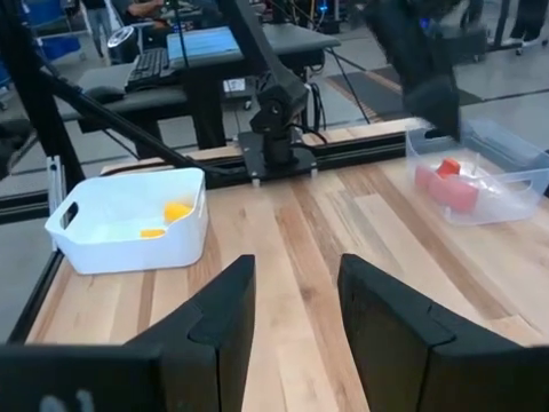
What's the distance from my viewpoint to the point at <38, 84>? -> 52.1cm
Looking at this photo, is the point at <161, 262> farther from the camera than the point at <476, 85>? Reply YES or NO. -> NO
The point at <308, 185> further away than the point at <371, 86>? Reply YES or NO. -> NO
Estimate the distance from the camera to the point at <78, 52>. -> 458.7cm
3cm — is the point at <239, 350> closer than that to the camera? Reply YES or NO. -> NO
